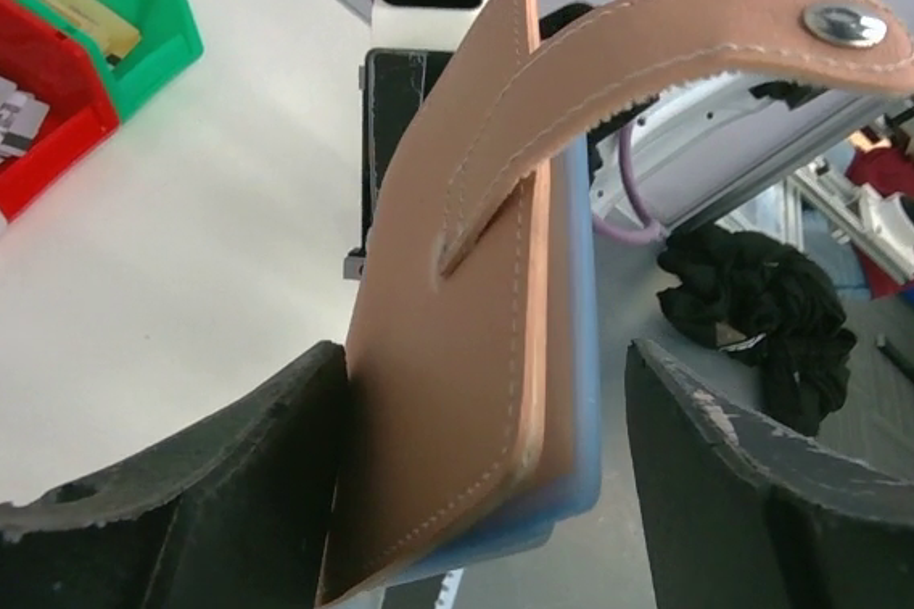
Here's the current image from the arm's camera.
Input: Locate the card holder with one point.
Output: (x=461, y=360)
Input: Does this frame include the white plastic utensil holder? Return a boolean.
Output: False
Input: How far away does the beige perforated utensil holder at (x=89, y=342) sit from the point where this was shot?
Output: Not in this picture
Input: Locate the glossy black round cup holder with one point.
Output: Not in frame
